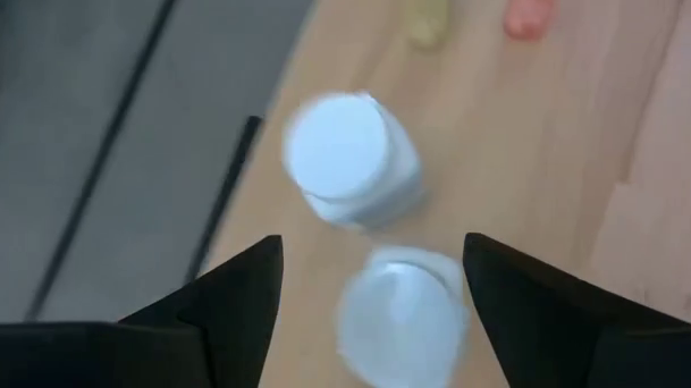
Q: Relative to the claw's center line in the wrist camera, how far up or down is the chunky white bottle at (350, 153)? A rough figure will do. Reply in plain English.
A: Looks like 0.01 meters up.
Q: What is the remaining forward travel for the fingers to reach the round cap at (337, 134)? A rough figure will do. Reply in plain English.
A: Approx. 0.08 meters.
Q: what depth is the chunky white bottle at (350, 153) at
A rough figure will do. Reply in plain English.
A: Roughly 0.18 meters from the viewpoint.
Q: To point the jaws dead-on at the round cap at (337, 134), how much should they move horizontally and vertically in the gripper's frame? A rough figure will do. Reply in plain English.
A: 0.01 meters left and 0.02 meters up.
